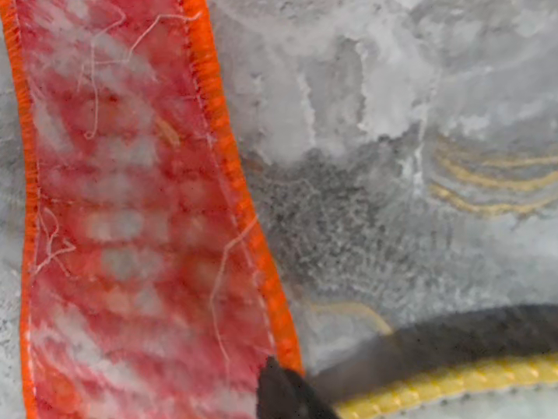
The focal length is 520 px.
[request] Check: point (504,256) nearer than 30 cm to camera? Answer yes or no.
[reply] Yes
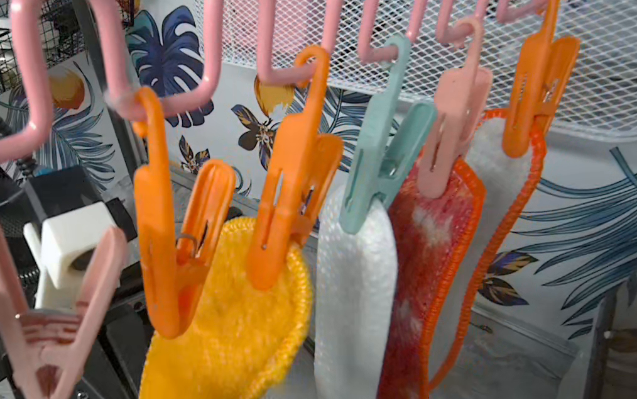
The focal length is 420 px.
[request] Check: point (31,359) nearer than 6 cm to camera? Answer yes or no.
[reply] No
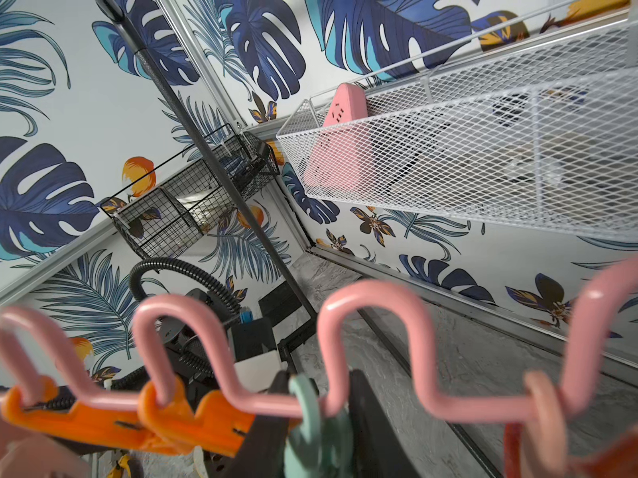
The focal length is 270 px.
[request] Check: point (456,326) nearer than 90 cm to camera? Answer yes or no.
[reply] Yes
